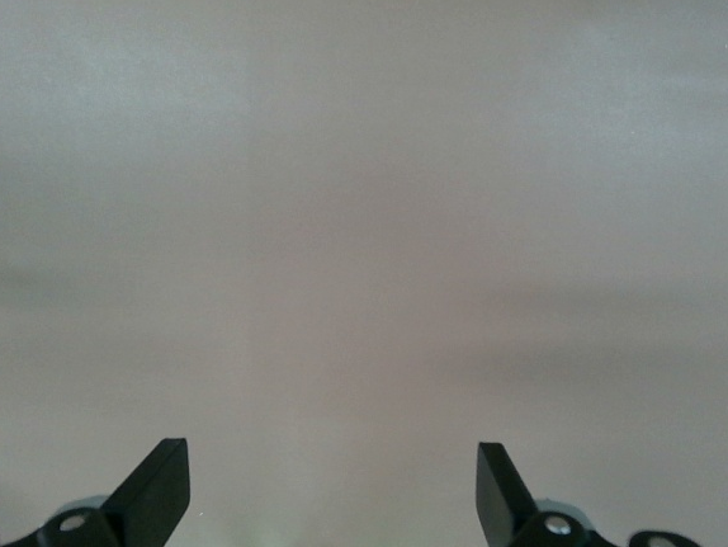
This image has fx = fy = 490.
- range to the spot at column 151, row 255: 57.4 cm
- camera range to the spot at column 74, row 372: 60.5 cm
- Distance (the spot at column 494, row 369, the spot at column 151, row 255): 43.1 cm
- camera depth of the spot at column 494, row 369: 60.0 cm
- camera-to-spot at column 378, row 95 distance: 53.5 cm
